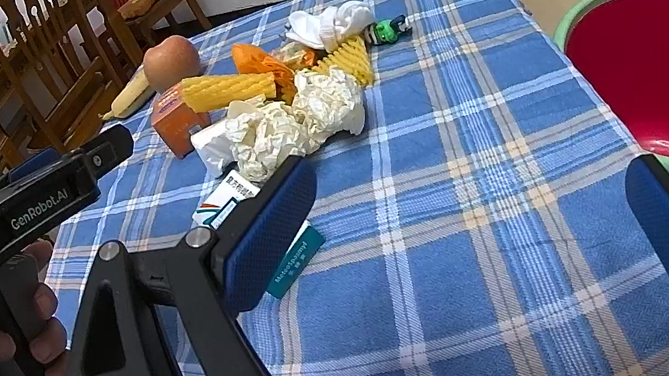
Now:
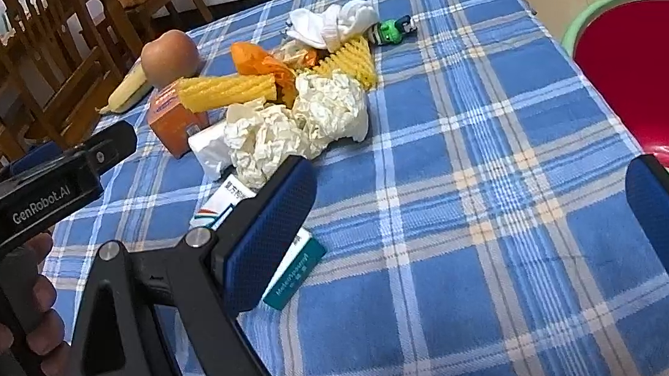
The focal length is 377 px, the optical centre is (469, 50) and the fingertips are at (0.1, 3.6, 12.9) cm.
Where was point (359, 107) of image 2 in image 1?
[355, 101]
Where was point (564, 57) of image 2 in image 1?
[555, 51]
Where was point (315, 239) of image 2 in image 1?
[313, 228]
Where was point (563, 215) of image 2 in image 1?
[555, 199]
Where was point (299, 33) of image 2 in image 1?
[298, 35]
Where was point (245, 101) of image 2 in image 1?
[246, 98]
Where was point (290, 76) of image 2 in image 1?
[289, 75]
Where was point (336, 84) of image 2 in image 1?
[333, 80]
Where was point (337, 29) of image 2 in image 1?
[334, 29]
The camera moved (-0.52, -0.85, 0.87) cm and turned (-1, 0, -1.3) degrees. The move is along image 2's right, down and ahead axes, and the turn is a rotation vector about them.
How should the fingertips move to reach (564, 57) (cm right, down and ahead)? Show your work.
Same point in image 1: (555, 51)
Lens distortion: small
With the camera's turn undone = (555, 51) rotated by (1, 0, 1.3) degrees = (555, 46)
Disparity in y = 46 - 57 = -11 px
Pixels from centre = 46 - 50 = -4 px
Depth = (focal length · move down - pixels from centre · move ahead) / disparity = (377 · (-0.85) - (-4) · 0.87) / (-11) = (-320.45 - (-3.48)) / (-11) = -316.97 / (-11) = 28.8 cm
Right of the camera = (x - centre x) · depth / focal length = (564 - 469) · 28.8 / 377 = 7.3 cm
Down from the camera = (y - centre y) · depth / focal length = (57 - 50) · 28.8 / 377 = 0.5 cm
Offset = (right, down, depth) - fingertips = (7.3, 0.5, 28.8) - (0.1, 3.6, 12.9) = (7.2, -3.1, 15.9) cm
Would the fingertips close on that exact spot? no
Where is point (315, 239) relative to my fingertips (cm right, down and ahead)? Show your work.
Same point in image 1: (313, 228)
Lens distortion: too large to triangulate
Estimated depth ≈ 17.1 cm
Right of the camera ≈ -8.2 cm
Down from the camera ≈ 10.1 cm
Offset = (right, down, depth) - fingertips = (-8.2, 10.1, 17.1) - (0.1, 3.6, 12.9) = (-8.3, 6.5, 4.2) cm
Would the fingertips close on that exact spot? no
